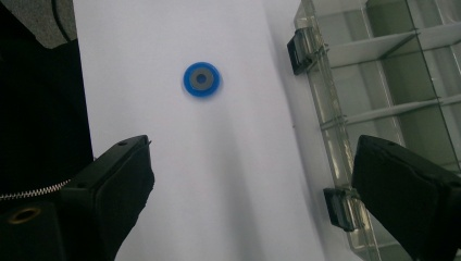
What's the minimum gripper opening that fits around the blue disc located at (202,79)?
28 mm.
